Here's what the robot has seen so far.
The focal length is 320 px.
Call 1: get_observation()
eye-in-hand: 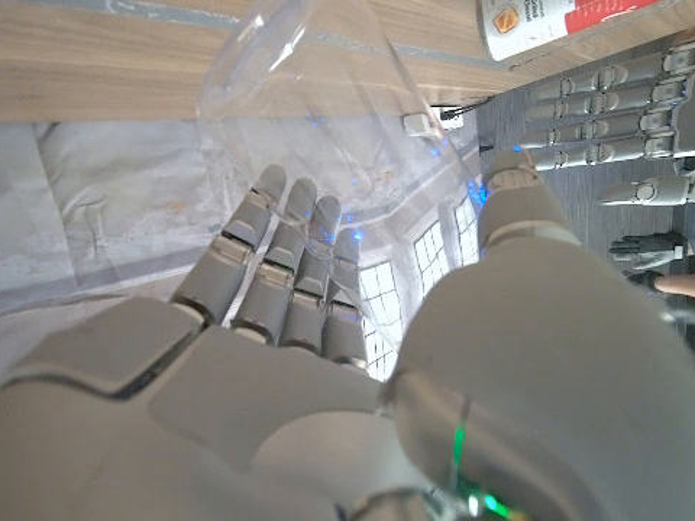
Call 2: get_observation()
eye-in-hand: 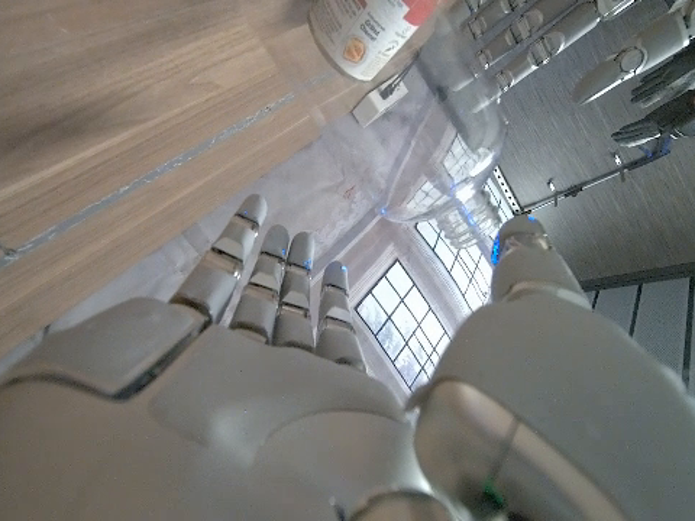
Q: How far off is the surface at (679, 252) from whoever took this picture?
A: 1748 millimeters.
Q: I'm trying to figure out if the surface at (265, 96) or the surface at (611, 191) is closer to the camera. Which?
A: The surface at (265, 96).
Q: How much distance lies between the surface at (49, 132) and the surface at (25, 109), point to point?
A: 22 millimeters.
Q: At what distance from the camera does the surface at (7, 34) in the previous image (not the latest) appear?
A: 210 millimeters.
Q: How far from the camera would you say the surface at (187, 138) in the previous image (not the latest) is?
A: 479 millimeters.
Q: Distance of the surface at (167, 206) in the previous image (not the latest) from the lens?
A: 460 millimeters.
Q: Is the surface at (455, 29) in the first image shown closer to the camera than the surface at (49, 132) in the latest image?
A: No.
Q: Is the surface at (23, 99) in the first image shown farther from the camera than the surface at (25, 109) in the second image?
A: Yes.
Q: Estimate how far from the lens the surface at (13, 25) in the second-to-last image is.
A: 204 millimeters.
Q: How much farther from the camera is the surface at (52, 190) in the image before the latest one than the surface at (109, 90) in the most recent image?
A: 216 millimeters.
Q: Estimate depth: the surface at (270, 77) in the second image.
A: 291 millimeters.
